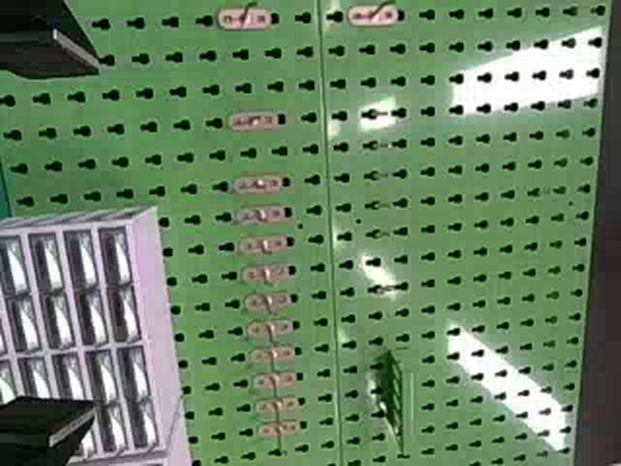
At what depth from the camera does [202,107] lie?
64.1 centimetres

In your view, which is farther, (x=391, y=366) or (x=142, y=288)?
(x=391, y=366)

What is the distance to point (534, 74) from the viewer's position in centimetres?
72.7

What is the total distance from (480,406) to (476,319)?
184 mm

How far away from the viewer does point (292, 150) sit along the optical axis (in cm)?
67.4

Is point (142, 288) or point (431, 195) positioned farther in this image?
point (431, 195)

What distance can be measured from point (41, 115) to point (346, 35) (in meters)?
0.474

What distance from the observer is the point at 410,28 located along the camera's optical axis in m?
0.665

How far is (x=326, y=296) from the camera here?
72.9cm

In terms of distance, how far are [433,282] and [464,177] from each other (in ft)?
0.632

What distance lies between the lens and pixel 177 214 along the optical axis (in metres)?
0.665

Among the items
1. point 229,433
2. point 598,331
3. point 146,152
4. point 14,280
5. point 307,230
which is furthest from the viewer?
point 598,331

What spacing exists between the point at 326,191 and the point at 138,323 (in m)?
0.349

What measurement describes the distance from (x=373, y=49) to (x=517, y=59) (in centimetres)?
24.0

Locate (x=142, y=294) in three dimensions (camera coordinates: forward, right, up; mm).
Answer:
(541, -220, -80)

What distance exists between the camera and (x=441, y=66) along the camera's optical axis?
26.96 inches

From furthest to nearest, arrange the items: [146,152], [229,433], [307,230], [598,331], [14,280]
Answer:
[598,331] > [229,433] > [307,230] > [146,152] > [14,280]

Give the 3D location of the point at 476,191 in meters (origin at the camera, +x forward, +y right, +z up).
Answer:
(0.734, 0.288, 0.072)

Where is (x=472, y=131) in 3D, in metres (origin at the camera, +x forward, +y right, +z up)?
(0.712, 0.273, 0.172)

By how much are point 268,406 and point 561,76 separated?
77.6 cm

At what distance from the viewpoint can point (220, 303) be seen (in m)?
0.703

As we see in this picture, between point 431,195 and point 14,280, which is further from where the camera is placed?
point 431,195

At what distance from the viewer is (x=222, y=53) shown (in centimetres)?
63.1
